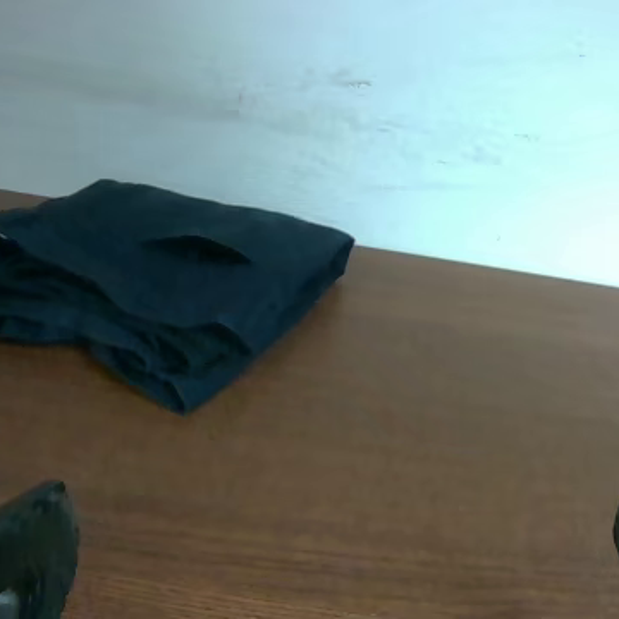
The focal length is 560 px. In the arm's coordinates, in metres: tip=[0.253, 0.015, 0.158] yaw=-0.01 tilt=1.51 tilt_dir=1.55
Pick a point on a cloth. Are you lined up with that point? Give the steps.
Cloth: at (155, 275)
Spot straight below the gripper: below the image
Error right in the image ≈ -0.130 m
Error up in the image ≈ 0.316 m
Image right, in the arm's axes = (cos(yaw), sin(yaw)) = (cos(-0.01), sin(-0.01)) = (1.000, -0.010)
Image up, in the arm's axes = (-sin(yaw), cos(yaw)) = (0.010, 1.000)
Move = error right × image right + error up × image up = -0.130 × (1.000, -0.010) + 0.316 × (0.010, 1.000) = (-0.127, 0.317) m
Goal = tip + move = (0.253, 0.015) + (-0.127, 0.317) = (0.126, 0.332) m
Distance to move = √((-0.127)² + 0.317²) = 0.341 m
Lined up (within 0.02 m)? 0.341 ≥ 0.02, so no
